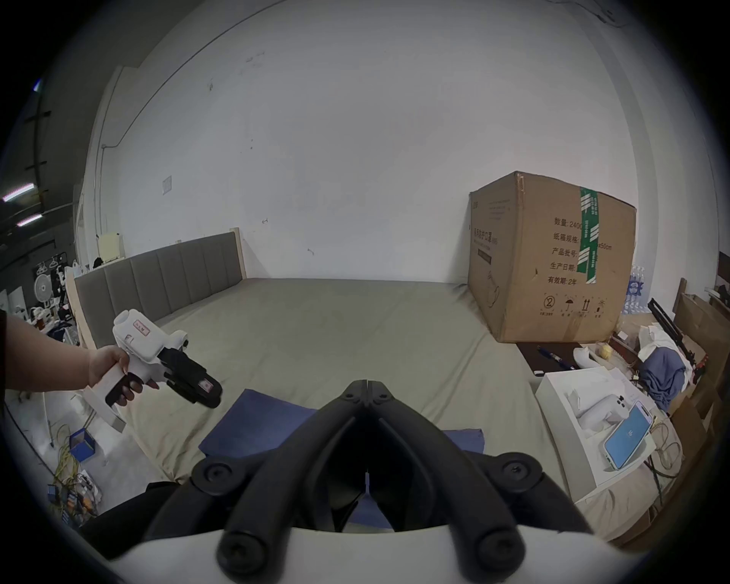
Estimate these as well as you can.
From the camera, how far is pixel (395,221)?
around 1116 millimetres

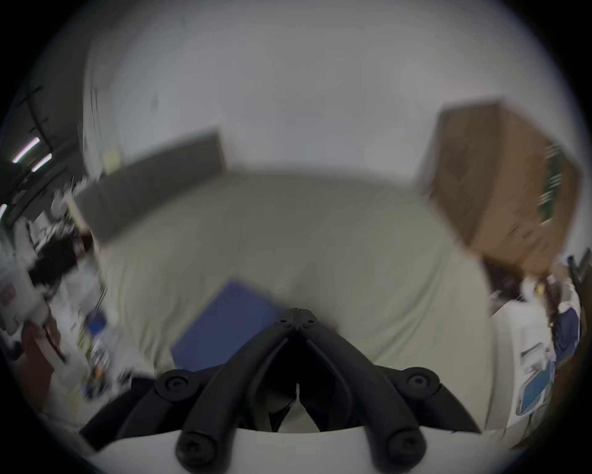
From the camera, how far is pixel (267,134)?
around 1080 millimetres

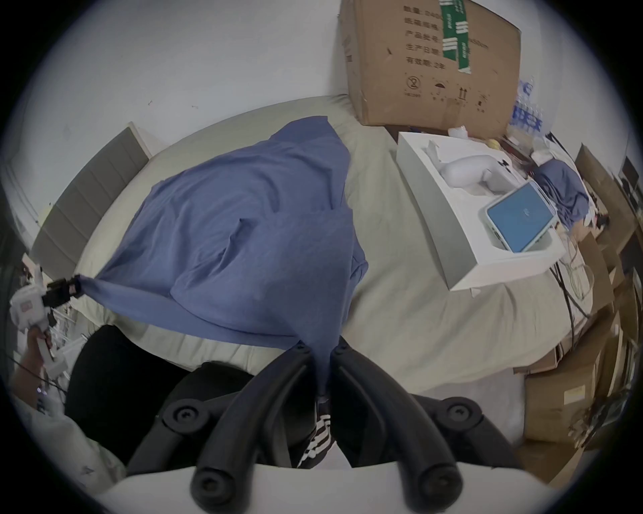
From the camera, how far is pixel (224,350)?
around 188 millimetres

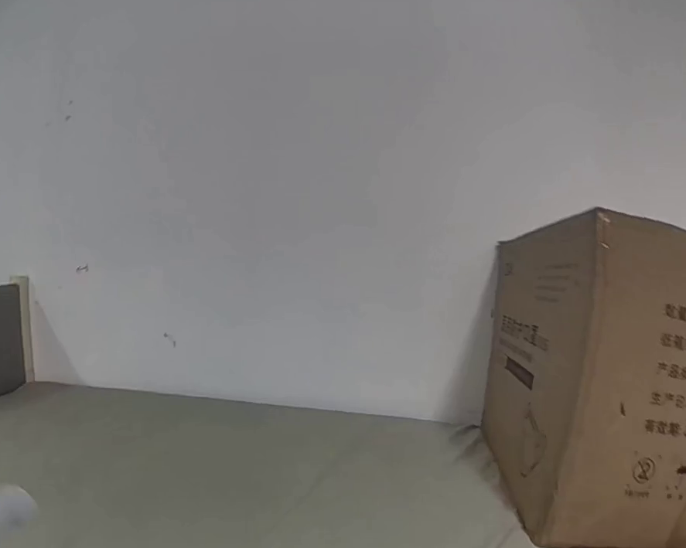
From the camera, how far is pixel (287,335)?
around 1209 millimetres

